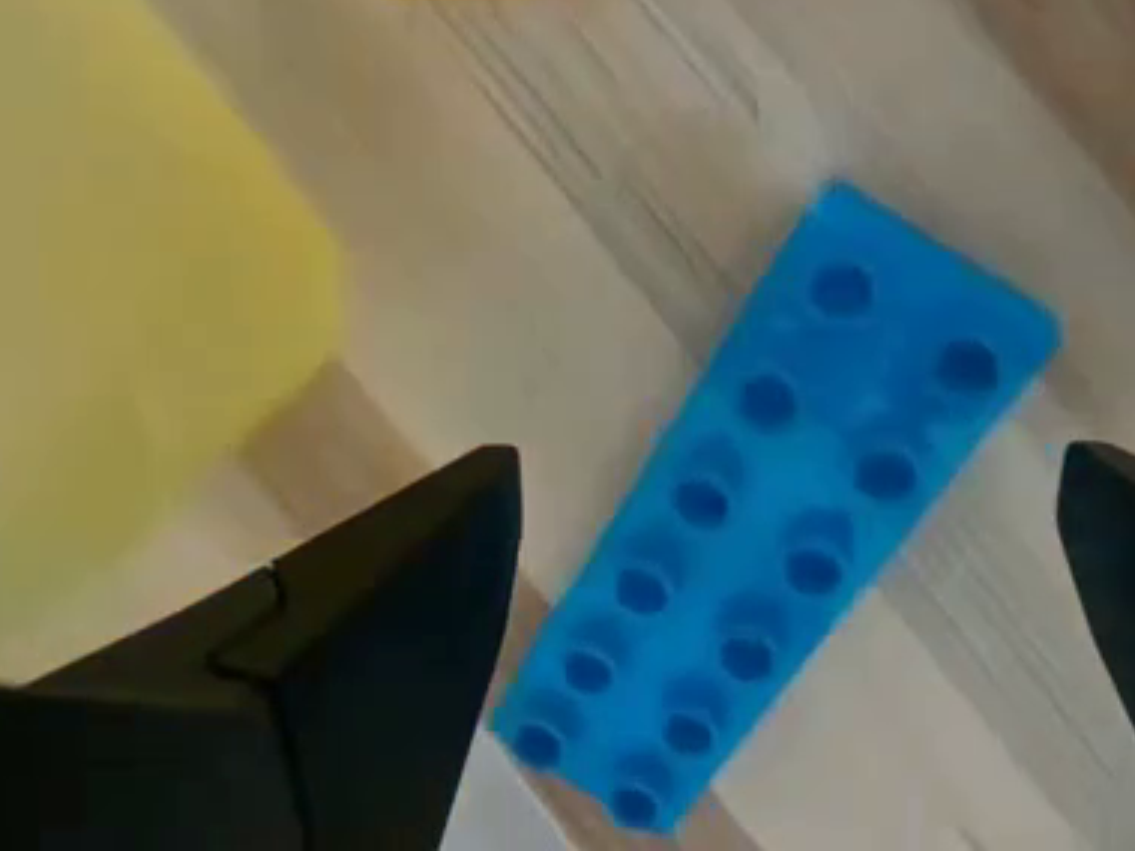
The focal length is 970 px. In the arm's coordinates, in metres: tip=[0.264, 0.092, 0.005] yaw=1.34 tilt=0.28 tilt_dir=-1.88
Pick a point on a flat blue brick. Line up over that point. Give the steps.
Flat blue brick: at (786, 507)
Where the gripper would land: (814, 467)
Error right in the image ≈ -0.004 m
Error up in the image ≈ -0.006 m
Image right, in the arm's axes = (cos(yaw), sin(yaw)) = (cos(1.34), sin(1.34)) = (0.229, 0.973)
Image up, in the arm's axes = (-sin(yaw), cos(yaw)) = (-0.973, 0.229)
Move = error right * image right + error up * image up = -0.004 * (0.229, 0.973) + (-0.006) * (-0.973, 0.229) = (0.005, -0.005) m
Target = tip + move = (0.264, 0.092) + (0.005, -0.005) = (0.269, 0.087) m
Length of the move = sqrt(0.005^2 + (-0.005)^2) = 0.007 m
Lined up before moving (within 0.02 m)? 0.007 < 0.02, so yes
